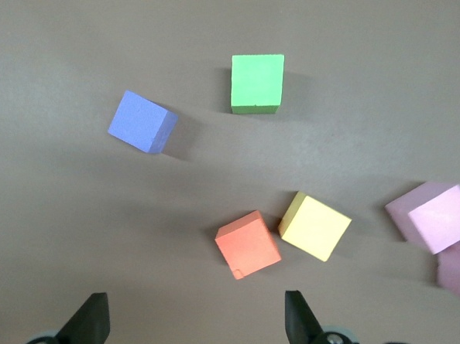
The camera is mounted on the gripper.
Question: To line up the gripper with the yellow cube @ (310, 226), which way, left or right, should the gripper be moved in the camera's view?
A. left B. right
Answer: B

Question: After flipping this image so left swaps with right, is the yellow cube @ (310, 226) on the right or left?
A. left B. right
Answer: A

Question: Measured horizontally, which is nearer the left border of the photo: the purple block @ (142, 124) or the green block @ (257, 75)?
A. the purple block B. the green block
Answer: A

Question: If the purple block @ (142, 124) were mistakenly moved to exactly where the orange block @ (247, 245) is, would it shift to the left or right?
A. left B. right
Answer: B

